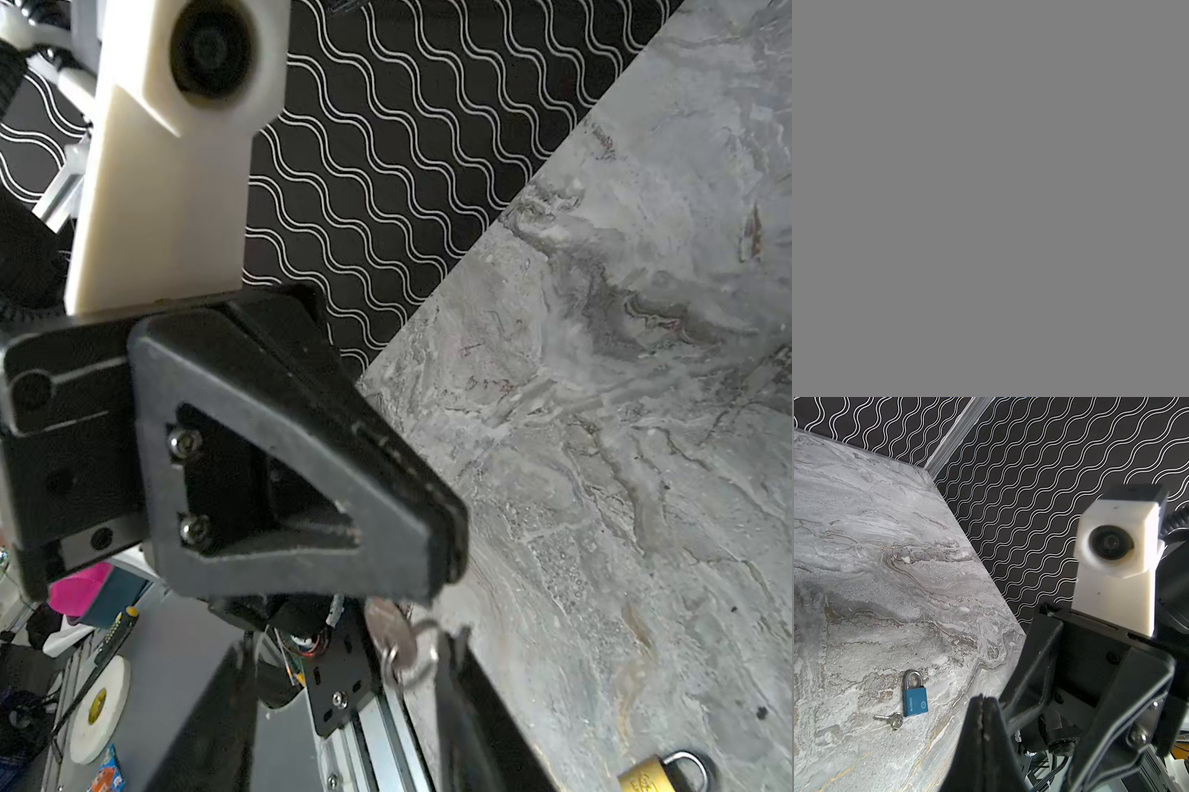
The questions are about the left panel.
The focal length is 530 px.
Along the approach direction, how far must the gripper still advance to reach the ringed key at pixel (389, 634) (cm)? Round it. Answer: Roughly 24 centimetres.
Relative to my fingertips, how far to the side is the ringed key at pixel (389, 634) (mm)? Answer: Right: 40 millimetres.
